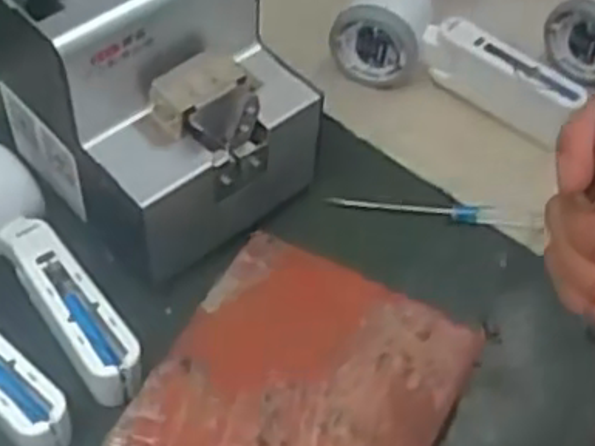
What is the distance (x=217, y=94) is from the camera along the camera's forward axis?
488mm

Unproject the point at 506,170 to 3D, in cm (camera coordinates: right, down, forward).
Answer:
(13.0, -3.3, 59.0)

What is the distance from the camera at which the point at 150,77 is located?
1.633ft

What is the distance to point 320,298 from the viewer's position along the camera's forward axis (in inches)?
19.01

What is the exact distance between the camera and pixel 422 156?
59.9 centimetres

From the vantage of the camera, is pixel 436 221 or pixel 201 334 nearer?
pixel 201 334

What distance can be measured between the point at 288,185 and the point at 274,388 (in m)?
0.141

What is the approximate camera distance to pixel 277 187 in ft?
1.785

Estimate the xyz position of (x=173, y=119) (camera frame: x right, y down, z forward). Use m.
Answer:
(-0.064, -0.054, 0.484)

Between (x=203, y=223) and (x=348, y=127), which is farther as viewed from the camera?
(x=348, y=127)

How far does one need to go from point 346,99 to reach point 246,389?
0.798 ft

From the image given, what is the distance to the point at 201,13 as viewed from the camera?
0.491m

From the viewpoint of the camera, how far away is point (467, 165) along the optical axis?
59.4cm

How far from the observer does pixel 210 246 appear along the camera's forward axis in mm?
536

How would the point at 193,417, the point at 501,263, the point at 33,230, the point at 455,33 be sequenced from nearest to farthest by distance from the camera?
1. the point at 193,417
2. the point at 33,230
3. the point at 501,263
4. the point at 455,33

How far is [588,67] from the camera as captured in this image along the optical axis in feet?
2.069

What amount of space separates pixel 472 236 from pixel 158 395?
0.215m

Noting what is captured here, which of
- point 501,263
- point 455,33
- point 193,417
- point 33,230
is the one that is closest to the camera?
point 193,417

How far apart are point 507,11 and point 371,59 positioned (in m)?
0.127

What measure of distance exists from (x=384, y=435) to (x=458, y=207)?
0.179m

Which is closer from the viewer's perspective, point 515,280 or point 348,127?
point 515,280

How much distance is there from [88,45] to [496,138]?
0.279m

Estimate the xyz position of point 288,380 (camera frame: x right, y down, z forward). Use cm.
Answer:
(-0.5, 7.5, 45.3)
